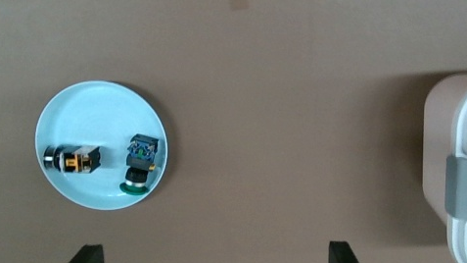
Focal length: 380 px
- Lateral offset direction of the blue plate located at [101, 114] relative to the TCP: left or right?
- left
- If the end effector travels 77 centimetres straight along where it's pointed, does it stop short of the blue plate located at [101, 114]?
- no
